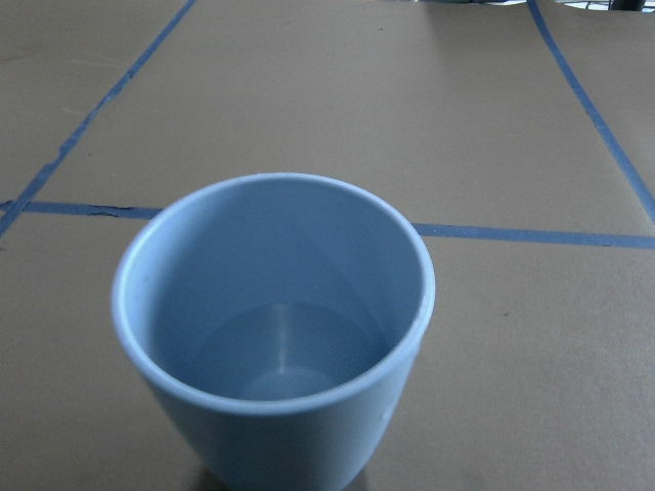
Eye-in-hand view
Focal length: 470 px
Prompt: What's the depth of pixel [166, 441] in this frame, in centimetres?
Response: 19.4 centimetres

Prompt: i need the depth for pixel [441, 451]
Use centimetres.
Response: 19.2 centimetres

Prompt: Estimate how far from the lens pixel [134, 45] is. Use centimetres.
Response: 47.6 centimetres

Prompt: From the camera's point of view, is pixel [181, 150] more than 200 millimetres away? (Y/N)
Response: Y

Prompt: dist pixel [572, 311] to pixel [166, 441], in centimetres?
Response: 20.4 centimetres

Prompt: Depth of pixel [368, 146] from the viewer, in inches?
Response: 13.8 inches

